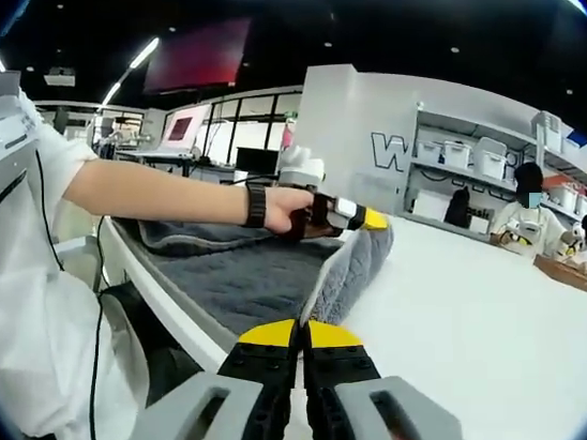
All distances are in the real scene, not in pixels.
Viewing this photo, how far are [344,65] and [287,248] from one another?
3244mm

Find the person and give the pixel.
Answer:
(14, 229)

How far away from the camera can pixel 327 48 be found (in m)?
2.409

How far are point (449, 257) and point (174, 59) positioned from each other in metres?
1.326

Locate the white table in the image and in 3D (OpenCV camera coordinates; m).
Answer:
[476,316], at (0.230, 0.123, 0.196)

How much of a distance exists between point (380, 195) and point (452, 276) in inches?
99.35

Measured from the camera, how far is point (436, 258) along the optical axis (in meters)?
0.442

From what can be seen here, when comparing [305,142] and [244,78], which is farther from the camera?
[244,78]

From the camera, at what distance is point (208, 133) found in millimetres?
5142

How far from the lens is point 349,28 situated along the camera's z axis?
1870 mm

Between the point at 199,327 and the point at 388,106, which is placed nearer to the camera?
the point at 199,327

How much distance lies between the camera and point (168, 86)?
0.787 meters

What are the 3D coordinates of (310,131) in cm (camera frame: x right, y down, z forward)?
(23.2, -124.7, 300.0)

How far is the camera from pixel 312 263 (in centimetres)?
29.9

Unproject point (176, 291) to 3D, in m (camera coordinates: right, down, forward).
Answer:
(-0.106, 0.065, 0.177)

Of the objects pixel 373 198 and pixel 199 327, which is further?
pixel 373 198

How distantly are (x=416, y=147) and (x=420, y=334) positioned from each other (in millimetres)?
2420

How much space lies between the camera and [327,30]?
2019 millimetres

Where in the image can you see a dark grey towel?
(250, 273)

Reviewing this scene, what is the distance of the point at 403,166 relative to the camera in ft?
8.521
